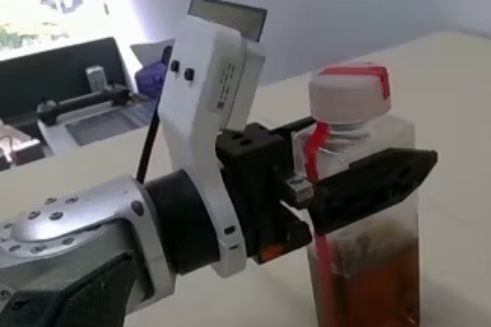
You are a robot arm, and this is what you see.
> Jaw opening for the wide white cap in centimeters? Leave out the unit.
3.4
